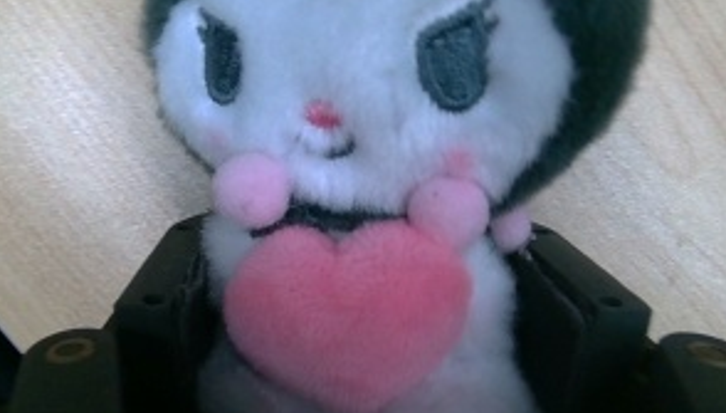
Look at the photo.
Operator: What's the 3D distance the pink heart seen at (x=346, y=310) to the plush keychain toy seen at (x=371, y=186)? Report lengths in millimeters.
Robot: 18 millimeters
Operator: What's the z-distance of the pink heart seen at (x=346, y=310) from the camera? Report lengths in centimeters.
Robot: 7.1 centimeters
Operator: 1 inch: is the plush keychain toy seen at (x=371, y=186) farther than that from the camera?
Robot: Yes
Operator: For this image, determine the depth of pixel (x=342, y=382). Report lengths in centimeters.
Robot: 7.2 centimeters
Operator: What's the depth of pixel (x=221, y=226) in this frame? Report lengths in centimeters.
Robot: 8.3 centimeters
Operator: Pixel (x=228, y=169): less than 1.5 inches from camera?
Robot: No
